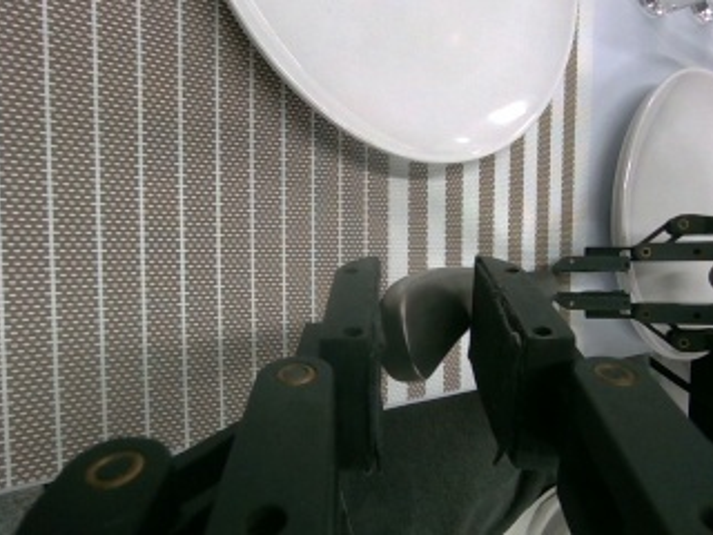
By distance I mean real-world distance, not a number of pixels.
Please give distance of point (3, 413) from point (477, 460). 32.8 cm
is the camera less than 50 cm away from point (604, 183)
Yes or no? yes
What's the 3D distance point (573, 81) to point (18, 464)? 32.0 cm
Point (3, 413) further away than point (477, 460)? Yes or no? no
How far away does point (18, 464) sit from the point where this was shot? 15.4 cm
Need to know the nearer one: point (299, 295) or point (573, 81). point (299, 295)
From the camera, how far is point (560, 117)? 27.8 cm
